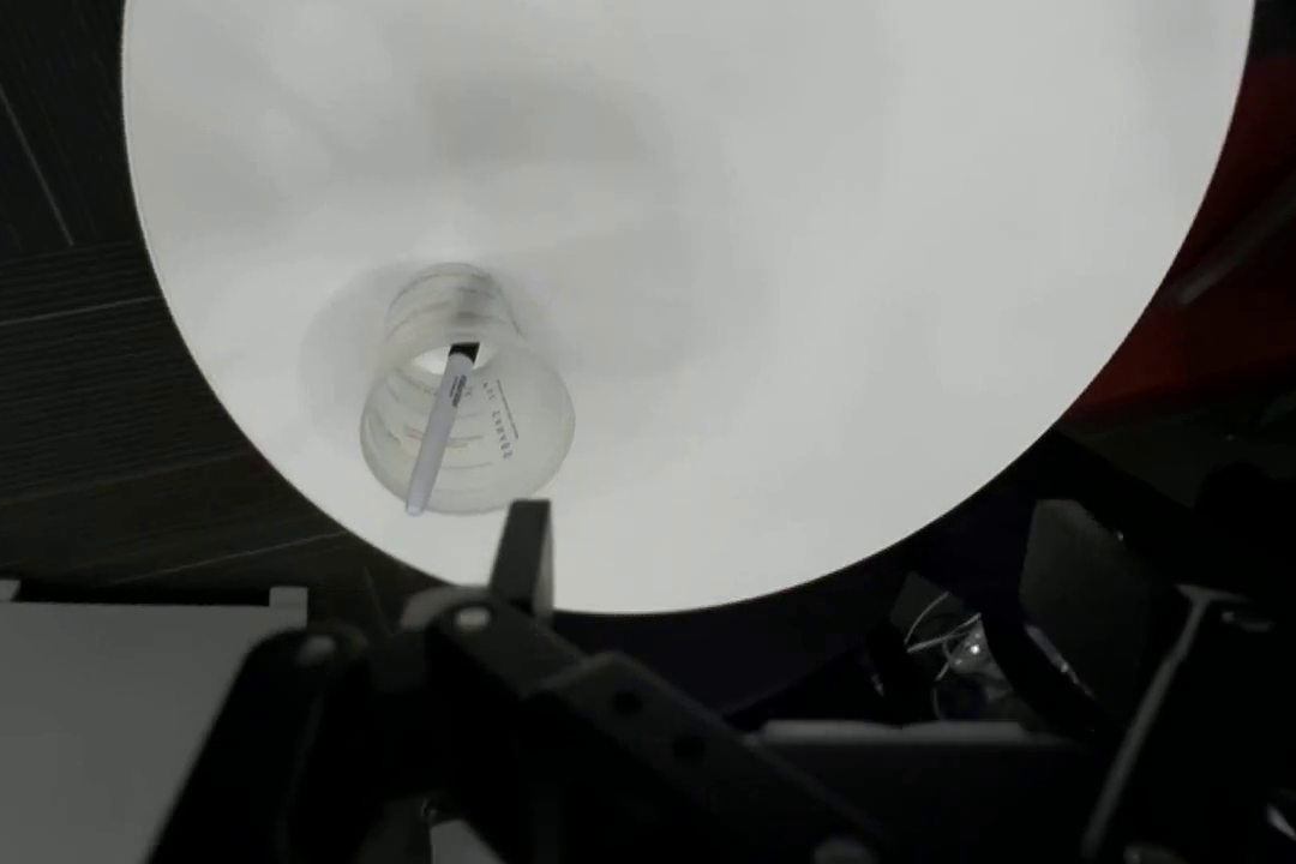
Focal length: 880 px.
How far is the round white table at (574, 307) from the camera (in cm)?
52.8
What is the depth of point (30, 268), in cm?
106.9
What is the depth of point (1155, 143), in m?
0.515
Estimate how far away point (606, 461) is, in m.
0.547
